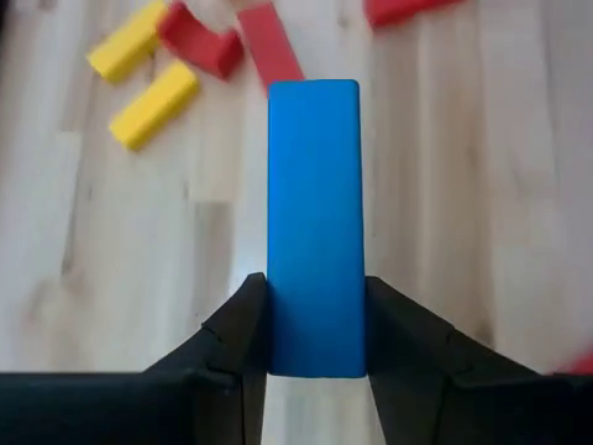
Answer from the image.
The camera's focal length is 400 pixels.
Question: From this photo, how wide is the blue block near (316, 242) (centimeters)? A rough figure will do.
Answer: 2 cm

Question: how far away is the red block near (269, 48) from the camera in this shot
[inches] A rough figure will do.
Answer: Roughly 12 in from the viewpoint.

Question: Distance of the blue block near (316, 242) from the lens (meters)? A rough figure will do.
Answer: 0.10 m, roughly.

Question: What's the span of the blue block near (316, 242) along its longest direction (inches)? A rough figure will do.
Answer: I make the blue block near (316, 242) about 3 in.

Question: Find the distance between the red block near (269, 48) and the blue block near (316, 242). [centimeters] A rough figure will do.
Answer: Best guess: 24 cm.

